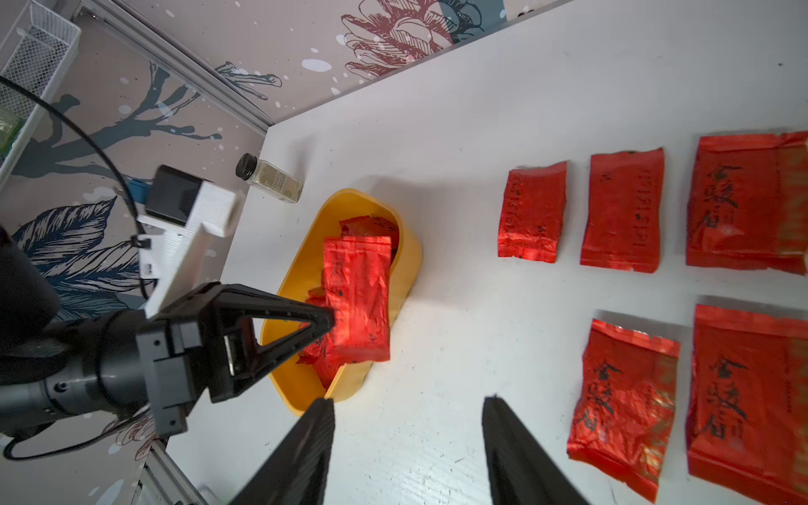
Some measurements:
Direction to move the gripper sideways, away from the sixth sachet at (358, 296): right.
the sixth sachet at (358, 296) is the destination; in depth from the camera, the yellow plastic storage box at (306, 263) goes closer
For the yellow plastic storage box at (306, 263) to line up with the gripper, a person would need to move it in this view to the right.
